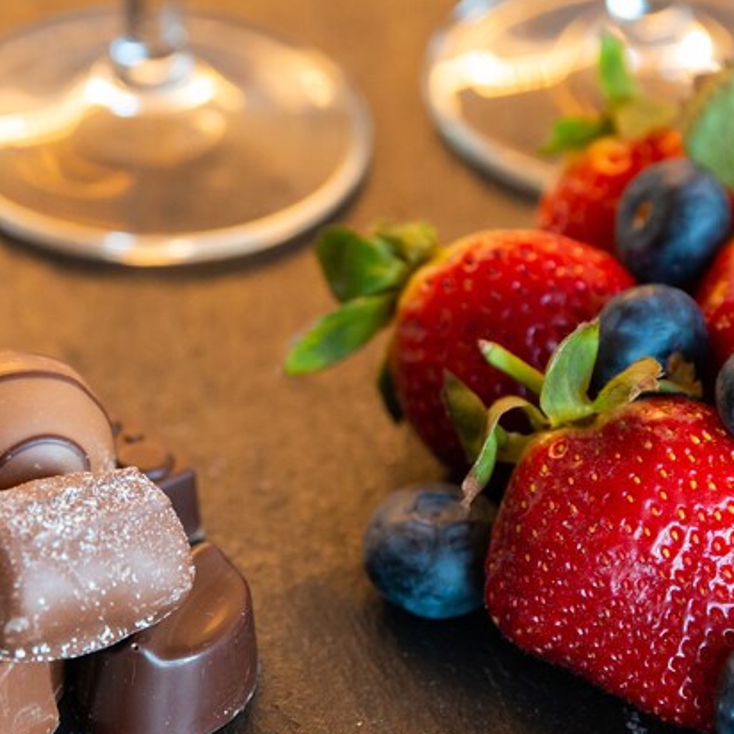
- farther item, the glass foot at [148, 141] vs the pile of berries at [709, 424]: the glass foot
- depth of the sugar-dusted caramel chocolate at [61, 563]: 48.9 cm
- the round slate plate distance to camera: 52.4 cm
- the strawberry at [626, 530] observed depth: 50.5 cm
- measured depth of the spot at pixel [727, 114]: 54.4 cm
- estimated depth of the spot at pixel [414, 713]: 52.6 cm
